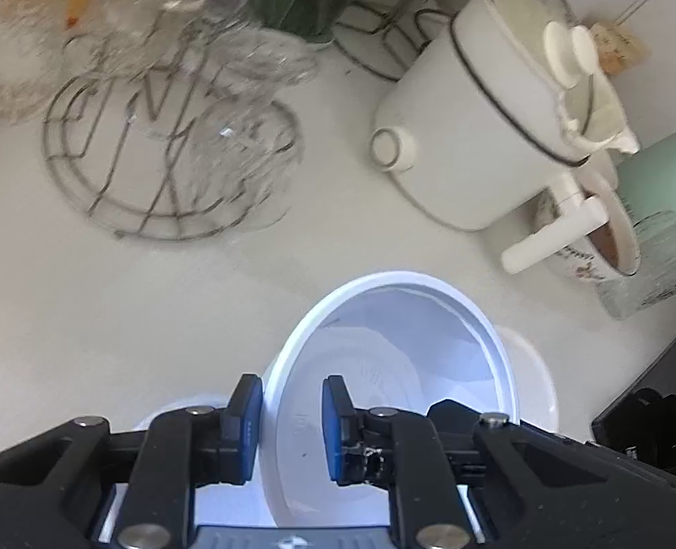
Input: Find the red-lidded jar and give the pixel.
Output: The camera can't see the red-lidded jar from here.
Input: depth of the surface at <603, 322>
(in centimetres)
Output: The surface at <603, 322> sits 55.8 centimetres from the camera.
Input: Is there a white electric pot in view?
Output: yes
Input: depth check: the surface at <607, 48> vs the surface at <182, 451>, which is farther
Output: Seen from the camera, of the surface at <607, 48> and the surface at <182, 451> the further one is the surface at <607, 48>.
